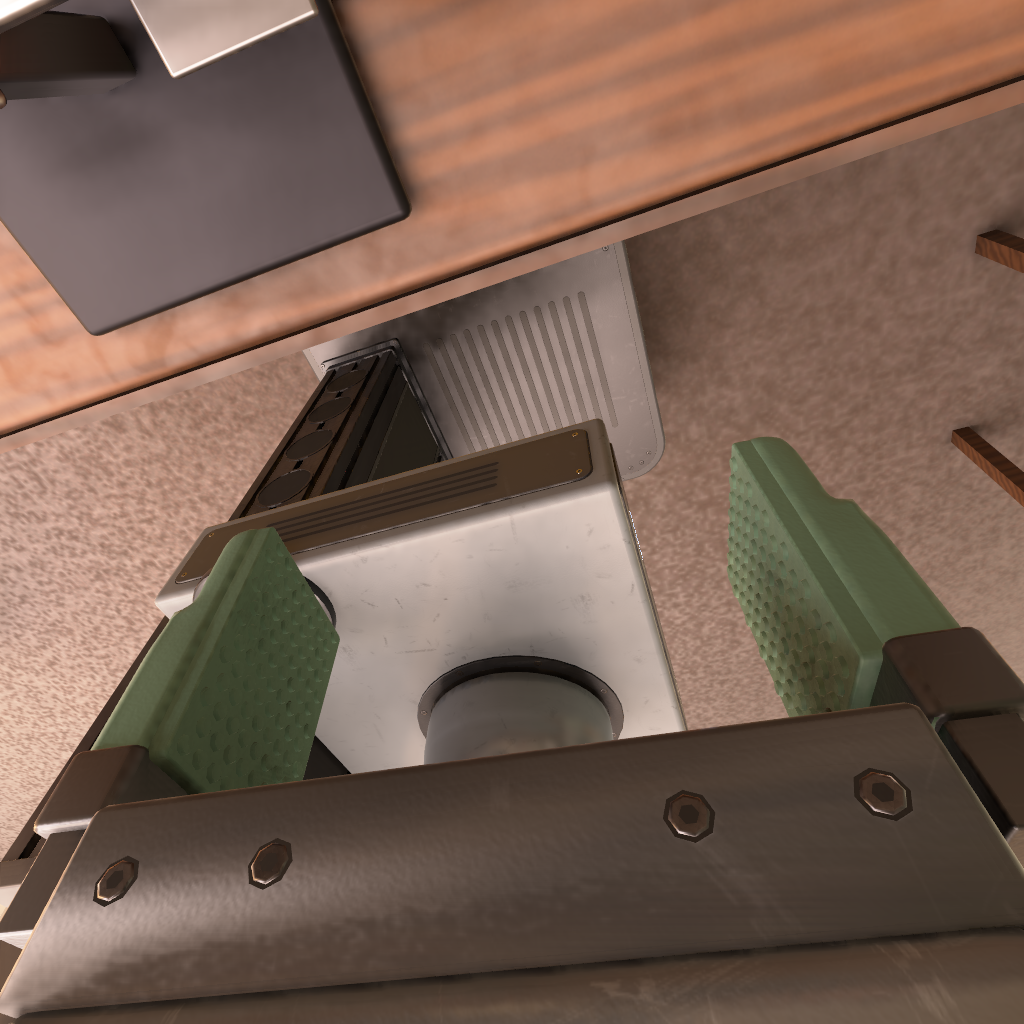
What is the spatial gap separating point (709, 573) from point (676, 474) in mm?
330

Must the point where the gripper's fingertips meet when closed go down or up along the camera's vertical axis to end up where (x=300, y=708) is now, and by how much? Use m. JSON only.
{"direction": "down", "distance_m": 0.032}

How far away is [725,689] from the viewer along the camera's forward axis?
1787mm

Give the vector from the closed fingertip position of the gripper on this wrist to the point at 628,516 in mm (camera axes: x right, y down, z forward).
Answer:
(69, -6, 214)

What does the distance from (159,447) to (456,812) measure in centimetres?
148.7

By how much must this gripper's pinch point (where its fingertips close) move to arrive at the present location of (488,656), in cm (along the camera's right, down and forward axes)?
(-1.6, 9.1, 27.6)

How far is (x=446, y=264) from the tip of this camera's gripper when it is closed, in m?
0.266

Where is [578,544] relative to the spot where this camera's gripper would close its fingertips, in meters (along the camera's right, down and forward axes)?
(0.039, 0.010, 0.213)

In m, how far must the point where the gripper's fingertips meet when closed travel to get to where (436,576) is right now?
0.238

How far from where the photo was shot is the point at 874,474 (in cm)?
130.6

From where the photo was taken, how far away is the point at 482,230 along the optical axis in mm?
333

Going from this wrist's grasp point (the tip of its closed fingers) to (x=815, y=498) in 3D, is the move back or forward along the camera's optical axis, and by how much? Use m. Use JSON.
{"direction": "back", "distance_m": 0.035}

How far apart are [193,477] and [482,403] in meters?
0.811

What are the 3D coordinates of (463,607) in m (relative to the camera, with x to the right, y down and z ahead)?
(-0.031, 0.062, 0.378)

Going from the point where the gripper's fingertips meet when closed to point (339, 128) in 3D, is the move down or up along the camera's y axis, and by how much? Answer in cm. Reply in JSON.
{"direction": "up", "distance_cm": 20.0}

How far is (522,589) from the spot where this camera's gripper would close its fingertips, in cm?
24.0

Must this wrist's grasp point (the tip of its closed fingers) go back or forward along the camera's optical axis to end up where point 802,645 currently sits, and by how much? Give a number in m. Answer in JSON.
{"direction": "back", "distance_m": 0.037}

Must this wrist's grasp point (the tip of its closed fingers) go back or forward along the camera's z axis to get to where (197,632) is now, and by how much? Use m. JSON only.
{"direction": "back", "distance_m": 0.029}

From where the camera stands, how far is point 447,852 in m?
0.058

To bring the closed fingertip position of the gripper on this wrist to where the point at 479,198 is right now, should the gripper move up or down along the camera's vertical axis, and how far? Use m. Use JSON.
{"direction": "up", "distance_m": 0.181}
